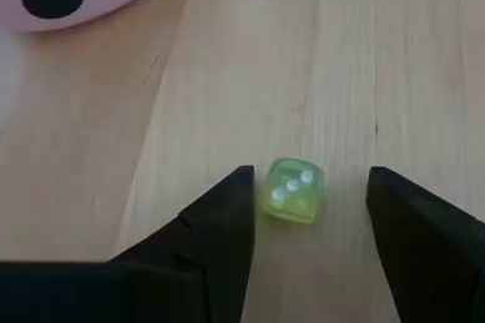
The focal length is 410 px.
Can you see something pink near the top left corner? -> Yes, I can.
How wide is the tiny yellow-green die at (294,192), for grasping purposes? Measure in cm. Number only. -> 1.5
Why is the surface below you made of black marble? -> It isn't black marble; it's a light surface that looks like wood.
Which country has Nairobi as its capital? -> Nairobi is the capital of Kenya.
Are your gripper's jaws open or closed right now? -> My gripper's jaws are open.
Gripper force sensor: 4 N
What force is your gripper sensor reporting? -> My gripper force sensor is reporting 4 N.
